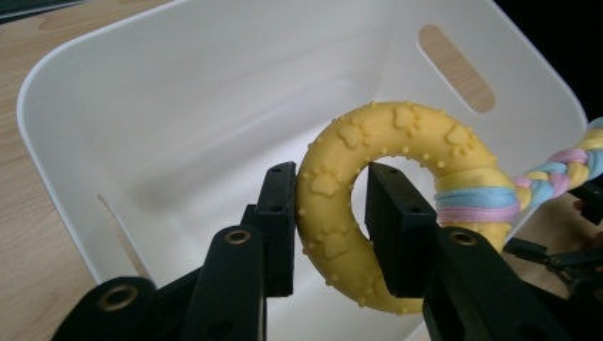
how far away is pixel [248, 181] from the camera in this shot
274 mm
Please report the distance between the lens and the bin near [142, 107].
189 mm
Camera distance of pixel [457, 182]?
92 mm
How far is pixel [302, 138] from me, looking through this camera?
298 mm
